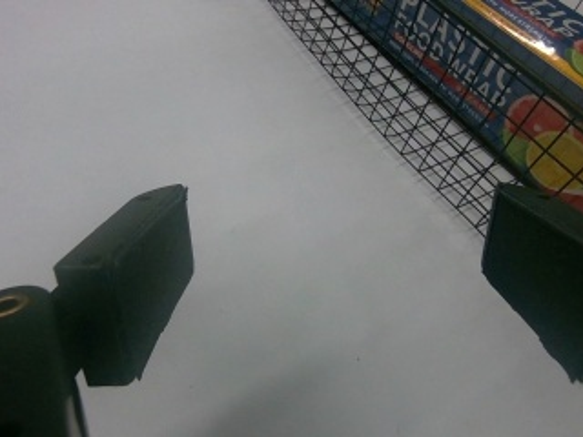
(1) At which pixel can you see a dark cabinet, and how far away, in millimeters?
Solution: I don't see a dark cabinet.
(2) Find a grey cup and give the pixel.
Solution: I'd need a view that shows the grey cup, and this one doesn't.
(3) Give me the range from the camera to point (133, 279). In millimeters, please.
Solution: Estimated at 75 mm.
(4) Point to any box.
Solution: (565, 101)
